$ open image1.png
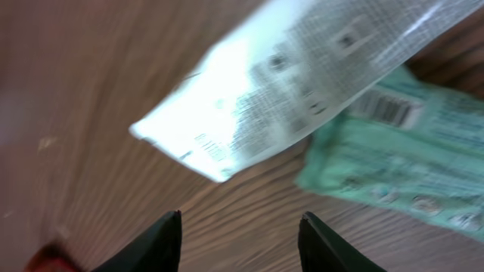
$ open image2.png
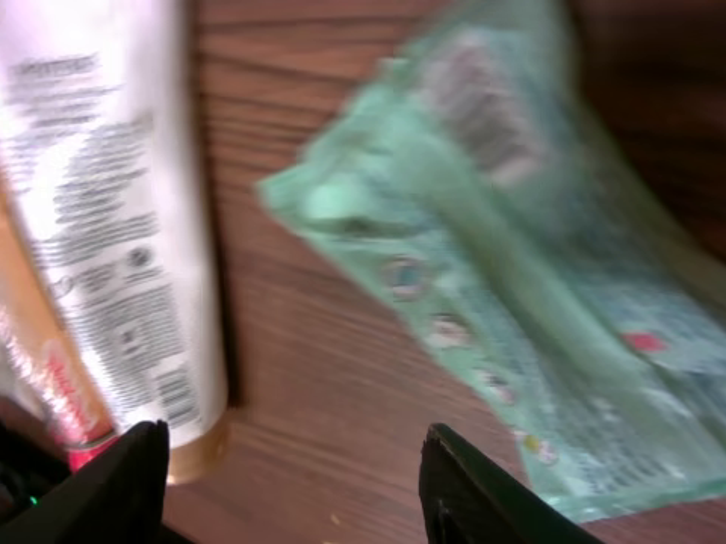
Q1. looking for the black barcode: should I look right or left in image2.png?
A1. Left

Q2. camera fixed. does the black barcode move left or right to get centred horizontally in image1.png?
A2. Left

